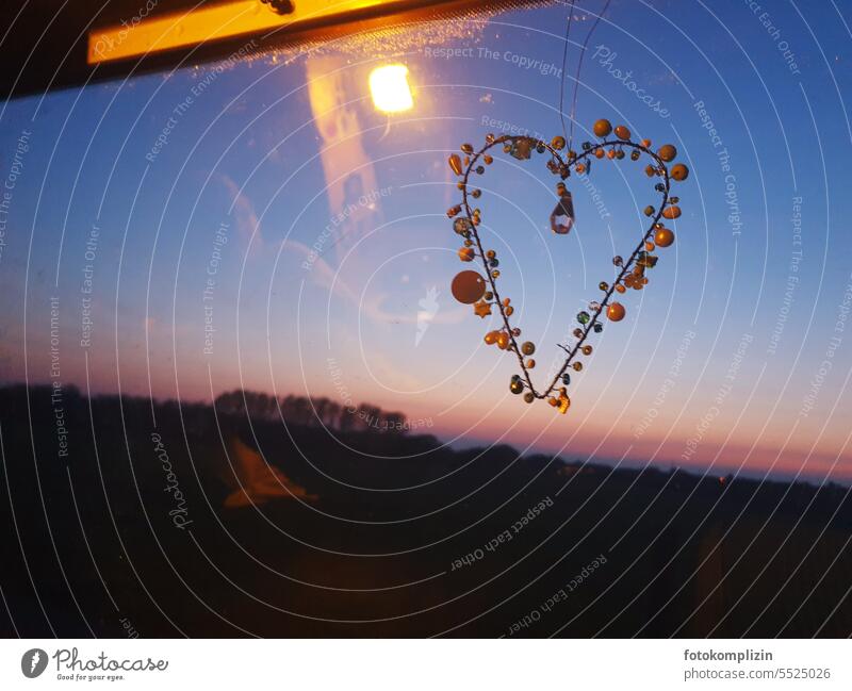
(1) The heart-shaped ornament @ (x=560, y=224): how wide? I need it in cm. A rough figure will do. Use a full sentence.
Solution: The true width of the heart-shaped ornament @ (x=560, y=224) is 10 cm.
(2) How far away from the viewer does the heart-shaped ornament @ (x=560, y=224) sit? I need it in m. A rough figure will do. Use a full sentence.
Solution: Seen from the camera, the heart-shaped ornament @ (x=560, y=224) lies at a depth of 0.66 m.
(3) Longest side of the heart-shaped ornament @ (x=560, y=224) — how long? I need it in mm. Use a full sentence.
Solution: Based on the photo, the length of the heart-shaped ornament @ (x=560, y=224) is estimated at 145 mm.
